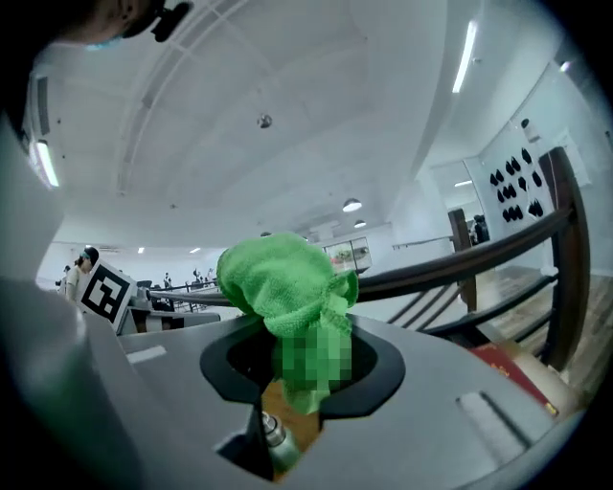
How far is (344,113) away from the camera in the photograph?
217.6 cm

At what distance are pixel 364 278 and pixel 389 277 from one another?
0.243 feet

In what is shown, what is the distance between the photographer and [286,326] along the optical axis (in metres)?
0.074

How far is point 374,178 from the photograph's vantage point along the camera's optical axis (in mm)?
4114

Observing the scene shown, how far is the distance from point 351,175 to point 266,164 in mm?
2401

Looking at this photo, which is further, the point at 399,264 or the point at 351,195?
the point at 351,195

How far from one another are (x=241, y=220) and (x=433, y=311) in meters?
5.508

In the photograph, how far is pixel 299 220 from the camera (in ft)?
18.994

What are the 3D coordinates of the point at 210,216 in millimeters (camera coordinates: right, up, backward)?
(-3054, 704, -3998)

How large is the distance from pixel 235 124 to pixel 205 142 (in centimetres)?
67.9

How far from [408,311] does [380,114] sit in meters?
3.210

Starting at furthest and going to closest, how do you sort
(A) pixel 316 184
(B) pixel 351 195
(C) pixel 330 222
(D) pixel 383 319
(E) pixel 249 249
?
1. (C) pixel 330 222
2. (B) pixel 351 195
3. (A) pixel 316 184
4. (D) pixel 383 319
5. (E) pixel 249 249

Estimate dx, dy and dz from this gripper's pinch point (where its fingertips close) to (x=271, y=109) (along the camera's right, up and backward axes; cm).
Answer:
(-59.9, 222.7, -179.0)

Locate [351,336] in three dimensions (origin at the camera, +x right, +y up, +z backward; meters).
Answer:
(0.024, -0.055, -0.071)

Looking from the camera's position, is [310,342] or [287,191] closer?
[310,342]

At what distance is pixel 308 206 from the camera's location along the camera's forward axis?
513.2 cm

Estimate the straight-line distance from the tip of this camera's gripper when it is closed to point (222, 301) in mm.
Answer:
772

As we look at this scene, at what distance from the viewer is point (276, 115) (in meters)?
2.021

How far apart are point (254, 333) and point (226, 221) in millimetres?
5306

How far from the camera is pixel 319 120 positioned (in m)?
2.268

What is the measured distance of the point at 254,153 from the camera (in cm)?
269.4

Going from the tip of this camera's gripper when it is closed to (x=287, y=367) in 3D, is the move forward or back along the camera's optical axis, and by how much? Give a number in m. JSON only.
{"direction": "back", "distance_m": 0.035}

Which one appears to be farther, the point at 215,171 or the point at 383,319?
the point at 215,171

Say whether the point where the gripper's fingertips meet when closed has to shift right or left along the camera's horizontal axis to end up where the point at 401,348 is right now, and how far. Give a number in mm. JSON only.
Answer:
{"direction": "right", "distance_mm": 50}

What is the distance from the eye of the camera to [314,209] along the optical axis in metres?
5.376

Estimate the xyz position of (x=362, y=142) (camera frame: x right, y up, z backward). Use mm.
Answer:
(1267, 2250, -2855)

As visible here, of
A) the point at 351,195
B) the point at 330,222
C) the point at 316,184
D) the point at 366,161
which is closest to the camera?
the point at 366,161
